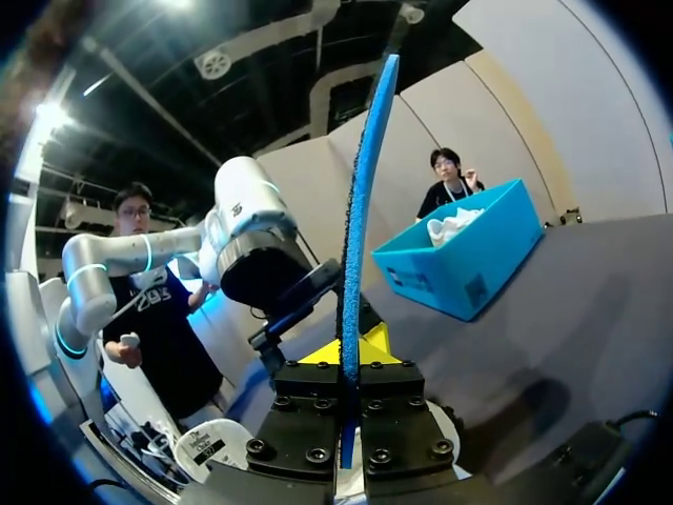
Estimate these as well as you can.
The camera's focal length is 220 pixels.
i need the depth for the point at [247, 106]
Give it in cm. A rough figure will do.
325 centimetres
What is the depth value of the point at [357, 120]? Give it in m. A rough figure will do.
1.74 metres
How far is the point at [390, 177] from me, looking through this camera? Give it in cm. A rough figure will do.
182 centimetres
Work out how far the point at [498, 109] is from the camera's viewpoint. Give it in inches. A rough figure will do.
52 inches
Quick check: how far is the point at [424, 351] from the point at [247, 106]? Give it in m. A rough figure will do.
4.80 metres
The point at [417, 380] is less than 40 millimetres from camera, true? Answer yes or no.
No
